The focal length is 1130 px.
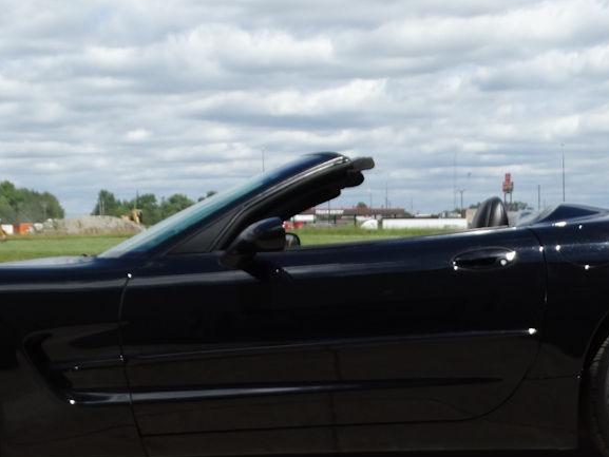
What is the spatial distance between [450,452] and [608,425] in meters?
0.84

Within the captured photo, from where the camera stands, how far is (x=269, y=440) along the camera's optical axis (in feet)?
12.9

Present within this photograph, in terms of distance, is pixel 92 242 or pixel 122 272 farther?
pixel 92 242

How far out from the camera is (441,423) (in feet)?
12.9

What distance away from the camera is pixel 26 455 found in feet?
12.9

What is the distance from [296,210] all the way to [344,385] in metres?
0.71

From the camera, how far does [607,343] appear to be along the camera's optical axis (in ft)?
12.9

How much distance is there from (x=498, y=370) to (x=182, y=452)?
3.77ft

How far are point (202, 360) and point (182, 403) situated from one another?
0.54ft

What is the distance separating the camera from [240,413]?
389 centimetres

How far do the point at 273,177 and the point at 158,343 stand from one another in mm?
803

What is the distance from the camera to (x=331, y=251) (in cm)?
404

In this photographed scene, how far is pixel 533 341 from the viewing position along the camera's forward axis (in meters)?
3.93

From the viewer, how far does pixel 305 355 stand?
390cm

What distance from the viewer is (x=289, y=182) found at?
424 cm

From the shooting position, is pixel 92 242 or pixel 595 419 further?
pixel 92 242

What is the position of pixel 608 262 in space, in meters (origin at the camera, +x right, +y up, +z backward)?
(1.07, -0.12, -3.97)

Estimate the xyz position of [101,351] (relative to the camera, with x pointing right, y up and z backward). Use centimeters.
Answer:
(-71, -43, -392)

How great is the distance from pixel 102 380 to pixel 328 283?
0.86 metres

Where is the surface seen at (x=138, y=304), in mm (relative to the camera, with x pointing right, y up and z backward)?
(-581, -267, -3936)
